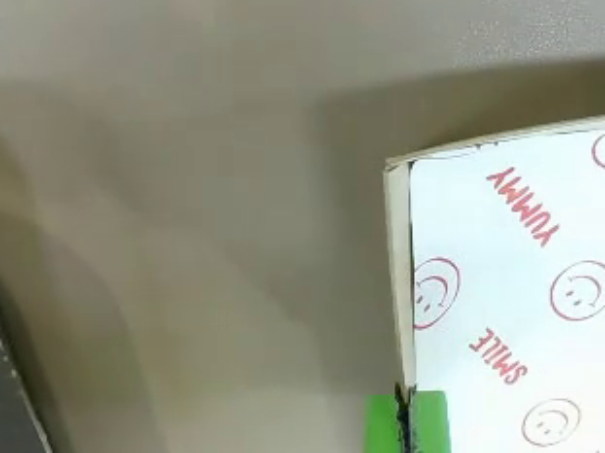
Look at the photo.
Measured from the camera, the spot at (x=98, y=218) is 16.2 cm away.
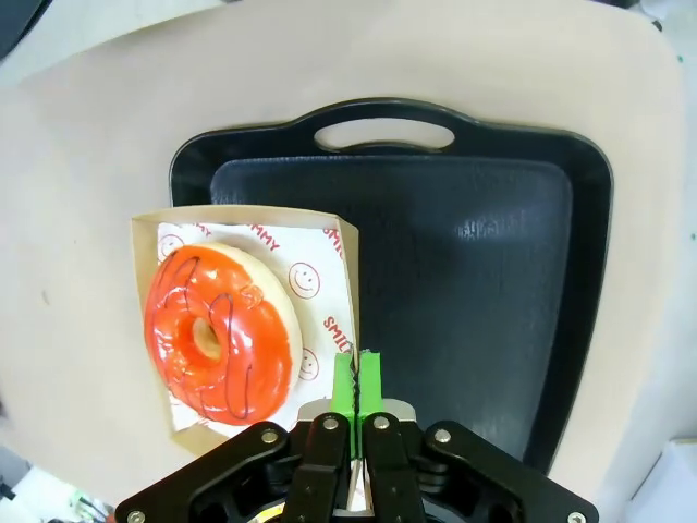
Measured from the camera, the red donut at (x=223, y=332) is 16.0 cm away.
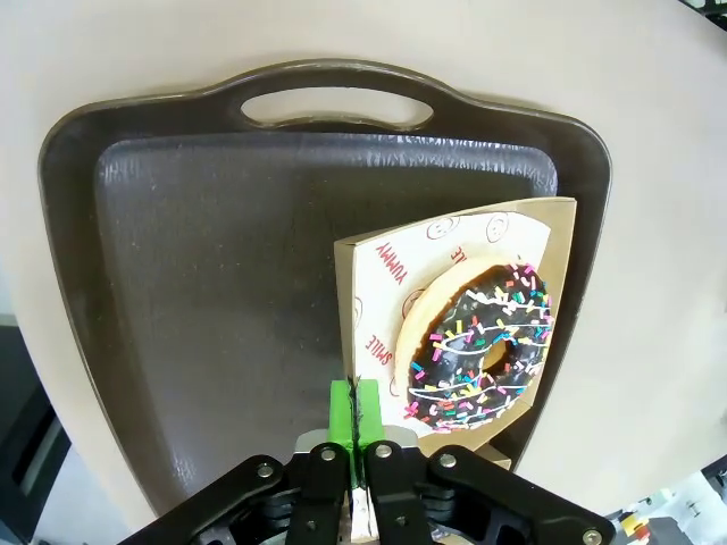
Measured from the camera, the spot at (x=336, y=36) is 16.7 cm away.
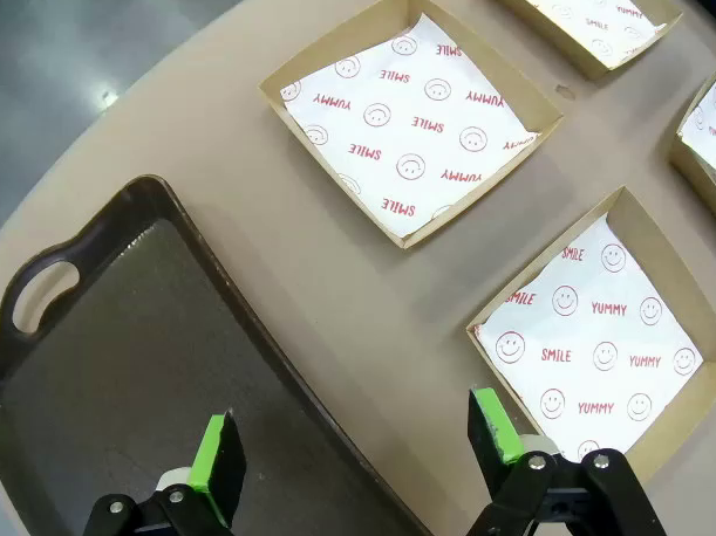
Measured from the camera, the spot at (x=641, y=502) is 6.7 cm away.
